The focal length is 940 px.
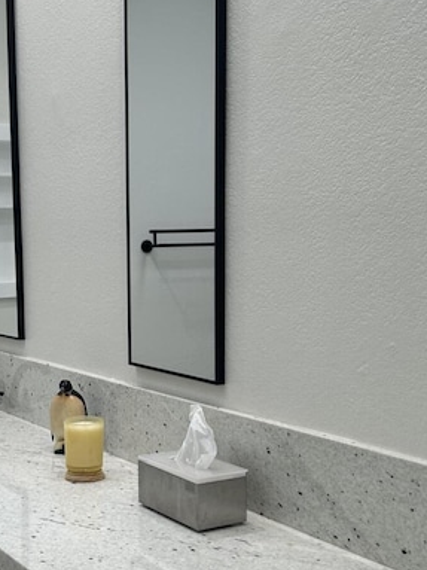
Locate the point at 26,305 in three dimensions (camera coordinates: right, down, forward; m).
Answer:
(-0.56, 0.06, 2.77)

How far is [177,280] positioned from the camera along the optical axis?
6.71 ft

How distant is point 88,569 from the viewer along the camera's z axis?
1.46 metres

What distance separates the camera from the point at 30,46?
8.80 feet

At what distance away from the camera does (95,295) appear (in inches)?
94.9

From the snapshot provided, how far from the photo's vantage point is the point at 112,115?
231 centimetres

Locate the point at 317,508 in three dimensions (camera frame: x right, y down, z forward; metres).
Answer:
(0.18, 0.39, 1.64)

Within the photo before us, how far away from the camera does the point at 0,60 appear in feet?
9.33

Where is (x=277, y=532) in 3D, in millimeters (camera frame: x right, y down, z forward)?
(114, 443, 1681)

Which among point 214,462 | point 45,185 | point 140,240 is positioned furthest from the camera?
point 45,185

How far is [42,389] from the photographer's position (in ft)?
8.66

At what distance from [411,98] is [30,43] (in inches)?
59.1

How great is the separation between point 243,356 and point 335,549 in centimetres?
43

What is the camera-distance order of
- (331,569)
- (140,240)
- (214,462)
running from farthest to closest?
1. (140,240)
2. (214,462)
3. (331,569)

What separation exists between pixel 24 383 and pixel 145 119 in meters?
0.98

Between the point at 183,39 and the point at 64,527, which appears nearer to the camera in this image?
the point at 64,527

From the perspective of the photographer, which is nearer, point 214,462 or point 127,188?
point 214,462

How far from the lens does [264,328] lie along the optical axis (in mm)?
1806

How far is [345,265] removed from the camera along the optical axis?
63.6 inches

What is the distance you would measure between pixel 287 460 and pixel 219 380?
265mm

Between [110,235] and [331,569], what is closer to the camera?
[331,569]

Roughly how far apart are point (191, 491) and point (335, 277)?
46cm

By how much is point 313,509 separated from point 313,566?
15 centimetres
